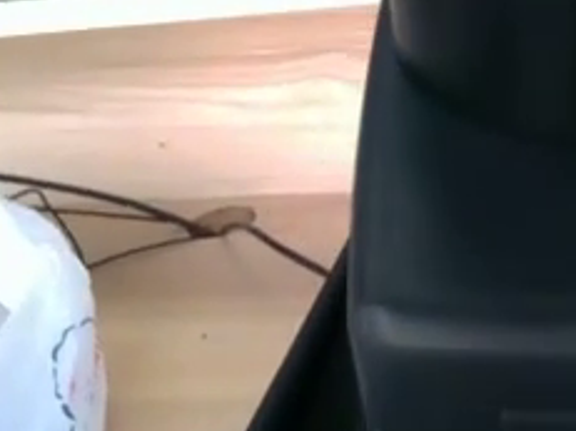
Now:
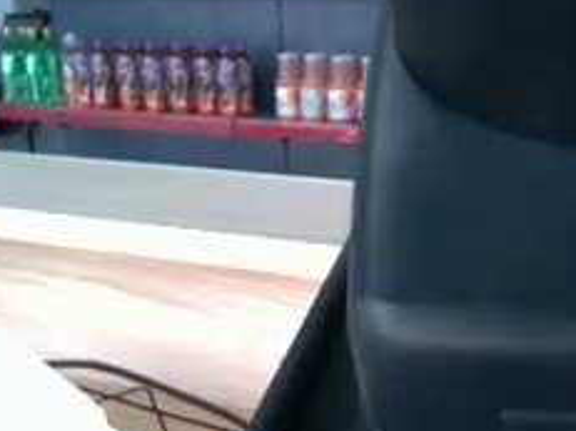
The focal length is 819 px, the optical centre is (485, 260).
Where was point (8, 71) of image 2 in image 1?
out of view
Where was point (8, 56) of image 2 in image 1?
out of view
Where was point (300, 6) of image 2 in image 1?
out of view
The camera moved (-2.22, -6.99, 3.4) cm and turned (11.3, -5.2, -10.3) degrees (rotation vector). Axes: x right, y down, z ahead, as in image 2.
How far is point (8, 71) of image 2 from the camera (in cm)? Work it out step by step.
Same point in image 1: out of view, so can't triangulate
Estimated depth: about 189.2 cm
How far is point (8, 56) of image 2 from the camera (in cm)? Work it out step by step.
Same point in image 1: out of view, so can't triangulate
Estimated depth: about 188.4 cm
